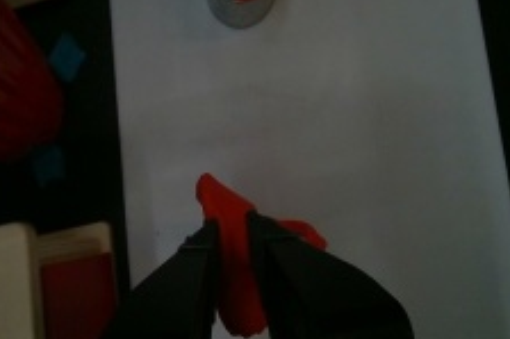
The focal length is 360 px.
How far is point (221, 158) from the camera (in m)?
0.28
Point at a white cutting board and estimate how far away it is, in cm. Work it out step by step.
Position in the image: (363, 110)
Edge pixels: (124, 162), (497, 137)
Size in the image = √((497 − 124)² + (162 − 137)²) = 374 px
Physical size ≈ 29.3 cm
Distance from the camera = focal length × physical size ÷ size in the image = 360 × 29.3 ÷ 374 = 28.2 cm
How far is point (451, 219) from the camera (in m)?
0.27
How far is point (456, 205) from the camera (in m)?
0.27
